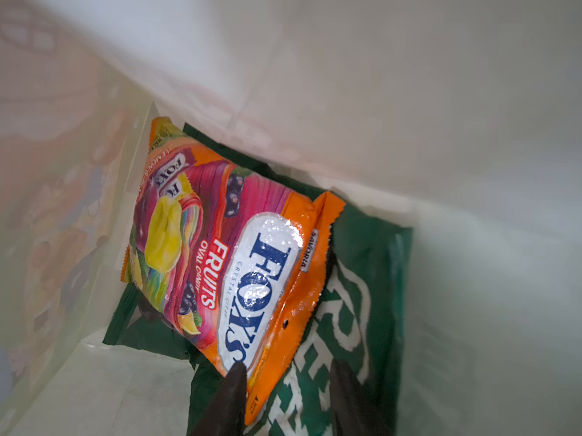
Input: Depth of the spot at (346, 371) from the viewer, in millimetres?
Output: Somewhere near 81 millimetres.
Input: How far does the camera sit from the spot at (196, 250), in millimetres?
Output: The camera is 152 millimetres from the spot at (196, 250).
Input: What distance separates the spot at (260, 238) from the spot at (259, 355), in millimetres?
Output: That's roughly 65 millimetres.
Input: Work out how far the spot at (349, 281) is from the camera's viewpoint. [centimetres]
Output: I'd say 11.1 centimetres.
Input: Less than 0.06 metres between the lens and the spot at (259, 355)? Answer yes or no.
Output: no
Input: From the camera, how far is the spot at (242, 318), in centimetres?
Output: Somewhere near 14.1 centimetres.
